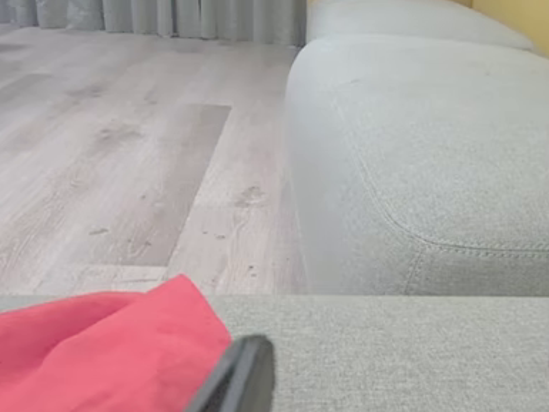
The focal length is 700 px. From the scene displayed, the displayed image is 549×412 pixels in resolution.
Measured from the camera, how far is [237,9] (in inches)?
139.85

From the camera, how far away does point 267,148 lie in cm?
192.1

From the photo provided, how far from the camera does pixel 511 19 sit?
6.889 feet

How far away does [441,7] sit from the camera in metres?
2.255

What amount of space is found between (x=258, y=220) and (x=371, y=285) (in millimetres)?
869

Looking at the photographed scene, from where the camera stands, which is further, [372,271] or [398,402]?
[372,271]

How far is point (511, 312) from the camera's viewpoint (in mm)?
353

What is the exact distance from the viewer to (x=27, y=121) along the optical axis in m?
2.073

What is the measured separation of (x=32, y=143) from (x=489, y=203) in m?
1.529

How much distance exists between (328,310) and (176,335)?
0.144m

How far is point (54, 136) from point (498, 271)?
5.278ft

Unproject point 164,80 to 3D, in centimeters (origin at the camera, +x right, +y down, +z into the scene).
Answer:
(-37.2, -43.7, 267.7)

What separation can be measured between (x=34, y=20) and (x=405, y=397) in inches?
143.97

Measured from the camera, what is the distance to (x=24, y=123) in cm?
204.5

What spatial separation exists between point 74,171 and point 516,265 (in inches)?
52.36

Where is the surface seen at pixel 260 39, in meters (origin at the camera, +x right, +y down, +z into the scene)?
(-0.048, -0.799, 3.589)

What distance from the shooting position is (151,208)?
1.498 metres

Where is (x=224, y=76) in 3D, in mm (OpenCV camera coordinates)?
(-170, -478, 2782)

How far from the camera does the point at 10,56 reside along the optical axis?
293.5cm
